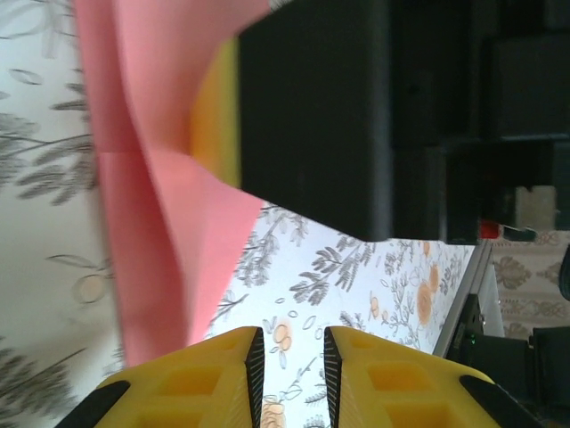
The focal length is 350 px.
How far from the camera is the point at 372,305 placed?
0.23m

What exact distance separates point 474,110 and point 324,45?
0.110ft

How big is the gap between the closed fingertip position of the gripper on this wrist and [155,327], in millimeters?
48

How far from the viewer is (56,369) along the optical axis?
89mm

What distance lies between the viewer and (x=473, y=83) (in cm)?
7.0

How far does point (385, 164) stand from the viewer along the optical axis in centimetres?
7.1

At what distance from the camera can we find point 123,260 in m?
0.10

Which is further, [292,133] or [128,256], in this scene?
[128,256]

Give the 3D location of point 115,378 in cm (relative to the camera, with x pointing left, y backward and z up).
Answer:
(3.2, -6.5, -3.1)

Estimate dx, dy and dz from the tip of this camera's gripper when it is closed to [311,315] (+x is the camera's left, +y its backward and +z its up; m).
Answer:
(-0.010, -0.085, -0.018)

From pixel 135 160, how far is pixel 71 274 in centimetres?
3.9

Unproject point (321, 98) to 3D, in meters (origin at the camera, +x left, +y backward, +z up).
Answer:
(-0.007, -0.073, 0.024)

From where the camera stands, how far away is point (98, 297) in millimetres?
99

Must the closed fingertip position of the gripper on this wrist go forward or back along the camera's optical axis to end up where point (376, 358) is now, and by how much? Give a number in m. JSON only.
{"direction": "back", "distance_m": 0.023}

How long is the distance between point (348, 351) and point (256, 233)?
8.6 cm

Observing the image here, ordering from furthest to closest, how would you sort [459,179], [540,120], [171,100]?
[171,100] → [459,179] → [540,120]

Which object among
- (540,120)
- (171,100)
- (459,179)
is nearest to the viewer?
(540,120)

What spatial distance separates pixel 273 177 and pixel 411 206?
0.03 metres

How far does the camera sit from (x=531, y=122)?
0.07m

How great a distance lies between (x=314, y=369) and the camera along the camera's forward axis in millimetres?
178

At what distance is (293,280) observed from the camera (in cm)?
17.0

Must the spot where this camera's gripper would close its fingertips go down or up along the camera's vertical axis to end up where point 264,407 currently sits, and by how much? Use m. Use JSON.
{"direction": "down", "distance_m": 0.048}

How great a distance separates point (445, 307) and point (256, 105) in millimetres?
366

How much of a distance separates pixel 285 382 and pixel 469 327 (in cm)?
34.3

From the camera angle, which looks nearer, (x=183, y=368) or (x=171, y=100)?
(x=183, y=368)

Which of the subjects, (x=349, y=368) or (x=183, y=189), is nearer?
(x=349, y=368)

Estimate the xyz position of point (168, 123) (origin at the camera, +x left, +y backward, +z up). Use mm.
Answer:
(40, -117, 31)
